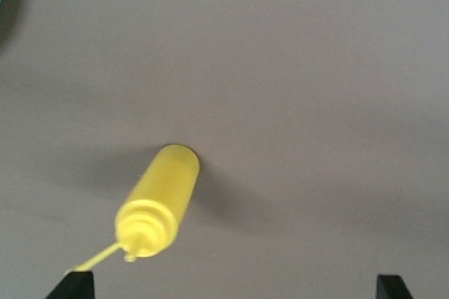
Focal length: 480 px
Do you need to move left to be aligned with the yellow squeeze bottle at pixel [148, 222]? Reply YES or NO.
YES.
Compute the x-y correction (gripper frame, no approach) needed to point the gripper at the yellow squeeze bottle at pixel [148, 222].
Shift 0.081 m to the left and 0.050 m down.
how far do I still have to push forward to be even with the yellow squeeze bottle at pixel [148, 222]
Something like 0.199 m.
